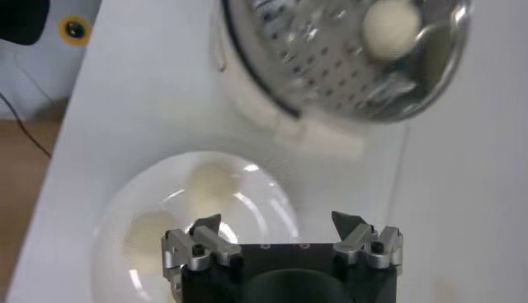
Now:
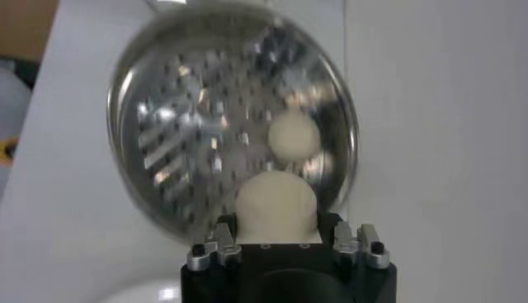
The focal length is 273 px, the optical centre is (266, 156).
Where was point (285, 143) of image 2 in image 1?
[385, 27]
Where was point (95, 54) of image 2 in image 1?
out of view
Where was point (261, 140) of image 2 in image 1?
[357, 23]
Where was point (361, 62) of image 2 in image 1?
out of view
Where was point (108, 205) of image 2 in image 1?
[182, 72]
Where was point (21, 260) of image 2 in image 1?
[102, 103]
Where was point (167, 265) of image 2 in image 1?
[229, 144]
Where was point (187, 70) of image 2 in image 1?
out of view
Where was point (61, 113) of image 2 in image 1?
out of view
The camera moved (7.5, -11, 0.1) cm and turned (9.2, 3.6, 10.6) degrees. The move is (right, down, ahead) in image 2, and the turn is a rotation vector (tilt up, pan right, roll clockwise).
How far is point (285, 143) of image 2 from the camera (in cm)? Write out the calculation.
In image 1: (385, 27)
Lens distortion: small
With the camera's turn undone = (385, 27) rotated by (-9.2, -3.6, -10.6) degrees = (339, 63)
Shift in y = 63 - 143 = -80 px
Pixels from centre = 63 - 156 = -93 px
Depth = (focal length × move down - pixels from centre × move ahead) / shift = (273 × (-11) - (-93) × 0.1) / (-80) = (-3003 - (-9.3)) / (-80) = -2993.7 / (-80) = 37.4 cm
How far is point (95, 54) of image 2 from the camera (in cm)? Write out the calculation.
In image 1: out of view, so can't triangulate
Depth by eye ≈ 46.0 cm
